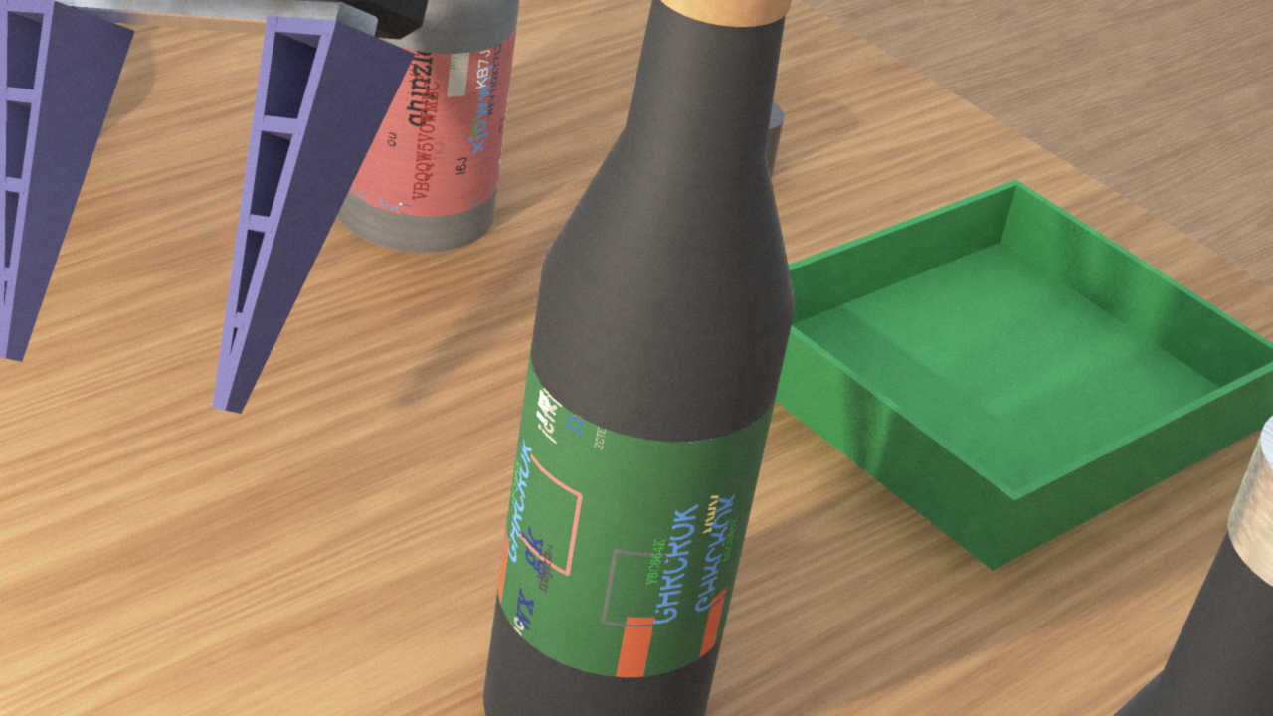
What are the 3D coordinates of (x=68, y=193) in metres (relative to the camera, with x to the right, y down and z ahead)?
(-0.140, -0.040, 0.540)

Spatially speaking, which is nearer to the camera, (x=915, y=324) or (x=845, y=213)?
(x=915, y=324)

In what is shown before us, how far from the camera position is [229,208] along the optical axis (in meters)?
0.766

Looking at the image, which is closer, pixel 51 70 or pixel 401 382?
pixel 51 70

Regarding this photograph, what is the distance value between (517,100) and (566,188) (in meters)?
0.064

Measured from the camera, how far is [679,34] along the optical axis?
464 mm

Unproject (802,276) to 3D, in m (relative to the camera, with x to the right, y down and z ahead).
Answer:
(0.056, -0.027, 0.740)

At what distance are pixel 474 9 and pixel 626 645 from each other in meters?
0.255

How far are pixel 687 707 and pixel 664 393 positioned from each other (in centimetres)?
10.9

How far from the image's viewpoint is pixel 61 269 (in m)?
0.723

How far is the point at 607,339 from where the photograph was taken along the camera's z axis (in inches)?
19.38

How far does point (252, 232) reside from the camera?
1.589 ft

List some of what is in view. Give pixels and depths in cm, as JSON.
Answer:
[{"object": "tray", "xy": [1013, 368], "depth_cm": 74.9}]

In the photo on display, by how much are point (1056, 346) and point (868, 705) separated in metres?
0.201

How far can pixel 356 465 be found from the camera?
663mm

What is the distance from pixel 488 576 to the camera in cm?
63.1

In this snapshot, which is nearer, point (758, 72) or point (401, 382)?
point (758, 72)

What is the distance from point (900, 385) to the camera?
2.399 ft
